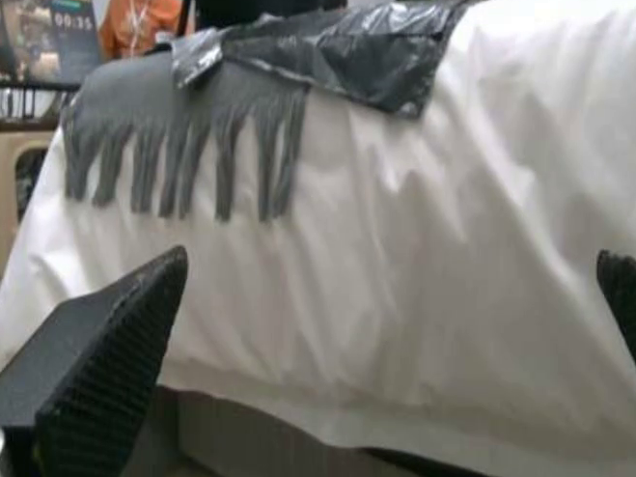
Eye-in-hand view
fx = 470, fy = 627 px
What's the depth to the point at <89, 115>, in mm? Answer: ~673mm.
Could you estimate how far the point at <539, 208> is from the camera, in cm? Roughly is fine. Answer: ~33cm.
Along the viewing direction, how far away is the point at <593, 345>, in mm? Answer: ~320mm.
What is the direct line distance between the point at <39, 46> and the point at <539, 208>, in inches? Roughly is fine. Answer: ~78in.
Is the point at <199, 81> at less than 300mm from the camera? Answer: Nope.
